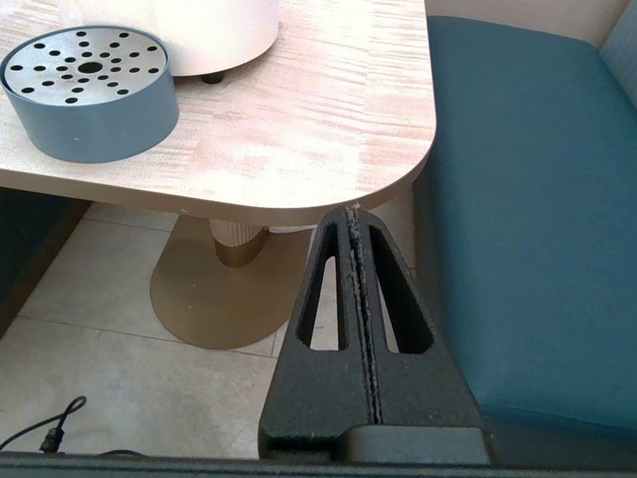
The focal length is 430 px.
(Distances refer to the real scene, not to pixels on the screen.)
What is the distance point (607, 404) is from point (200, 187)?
0.584 meters

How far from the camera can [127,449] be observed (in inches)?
34.09

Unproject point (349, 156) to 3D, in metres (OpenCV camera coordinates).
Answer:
(0.024, -0.068, 0.351)

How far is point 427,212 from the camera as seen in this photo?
87.3cm

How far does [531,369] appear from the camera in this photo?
578 mm

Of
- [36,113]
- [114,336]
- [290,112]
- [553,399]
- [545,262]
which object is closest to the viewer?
[36,113]

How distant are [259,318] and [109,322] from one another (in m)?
0.364

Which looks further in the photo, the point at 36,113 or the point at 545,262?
the point at 545,262

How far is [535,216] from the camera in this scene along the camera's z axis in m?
0.751

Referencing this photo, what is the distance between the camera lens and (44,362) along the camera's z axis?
94.6cm

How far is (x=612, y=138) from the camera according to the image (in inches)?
35.67

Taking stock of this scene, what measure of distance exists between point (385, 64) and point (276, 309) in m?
0.757

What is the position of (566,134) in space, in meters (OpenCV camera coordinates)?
(0.521, -0.221, 0.904)

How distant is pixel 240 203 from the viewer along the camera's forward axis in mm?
308

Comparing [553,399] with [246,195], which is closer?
[246,195]

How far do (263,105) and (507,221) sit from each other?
1.709 feet

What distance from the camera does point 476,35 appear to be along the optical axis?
1.172 m

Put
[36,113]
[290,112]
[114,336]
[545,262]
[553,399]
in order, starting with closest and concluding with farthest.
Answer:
1. [36,113]
2. [290,112]
3. [553,399]
4. [545,262]
5. [114,336]

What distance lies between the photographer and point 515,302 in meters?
0.640

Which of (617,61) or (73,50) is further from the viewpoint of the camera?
(617,61)

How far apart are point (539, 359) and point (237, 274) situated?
771mm

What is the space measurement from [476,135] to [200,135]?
693 millimetres

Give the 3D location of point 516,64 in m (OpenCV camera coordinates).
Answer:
(0.500, -0.444, 1.087)
